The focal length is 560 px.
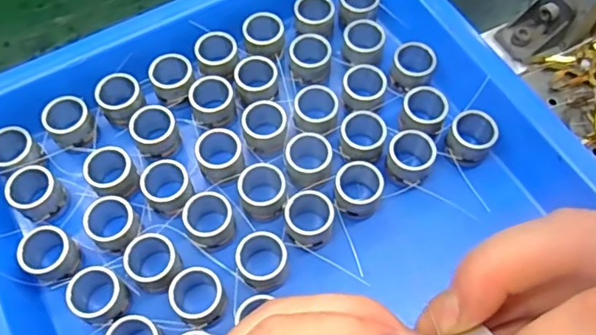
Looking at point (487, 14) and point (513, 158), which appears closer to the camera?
point (513, 158)

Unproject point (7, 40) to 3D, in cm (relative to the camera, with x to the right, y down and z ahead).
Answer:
(-19.7, -8.6, 37.8)

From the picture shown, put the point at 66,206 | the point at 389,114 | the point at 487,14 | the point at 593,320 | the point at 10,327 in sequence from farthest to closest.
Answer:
the point at 487,14 → the point at 389,114 → the point at 66,206 → the point at 10,327 → the point at 593,320

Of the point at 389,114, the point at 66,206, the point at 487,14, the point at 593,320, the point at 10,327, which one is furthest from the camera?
the point at 487,14

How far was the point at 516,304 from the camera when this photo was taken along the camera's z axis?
166mm

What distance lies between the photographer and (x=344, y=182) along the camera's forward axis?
0.314 metres

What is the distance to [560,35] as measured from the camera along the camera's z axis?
0.355 m

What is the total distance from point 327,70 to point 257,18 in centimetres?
5.3

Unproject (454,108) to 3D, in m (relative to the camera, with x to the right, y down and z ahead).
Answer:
(0.094, -0.036, 0.337)

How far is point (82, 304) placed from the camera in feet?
0.916

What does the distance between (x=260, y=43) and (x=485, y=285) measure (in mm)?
230

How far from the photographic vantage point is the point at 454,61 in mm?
332

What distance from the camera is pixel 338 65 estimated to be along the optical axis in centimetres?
35.0

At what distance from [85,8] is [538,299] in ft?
1.156

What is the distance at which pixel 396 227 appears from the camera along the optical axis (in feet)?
1.009

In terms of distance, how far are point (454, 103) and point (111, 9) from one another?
244 millimetres

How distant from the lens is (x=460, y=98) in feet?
1.098

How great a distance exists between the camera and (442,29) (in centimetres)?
33.3

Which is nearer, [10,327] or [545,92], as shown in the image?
[10,327]

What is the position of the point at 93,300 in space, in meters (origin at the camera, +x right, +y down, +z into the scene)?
(-0.104, 0.067, 0.283)

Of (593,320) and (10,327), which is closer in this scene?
(593,320)

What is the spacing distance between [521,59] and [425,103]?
8.1cm

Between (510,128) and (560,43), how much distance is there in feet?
0.303
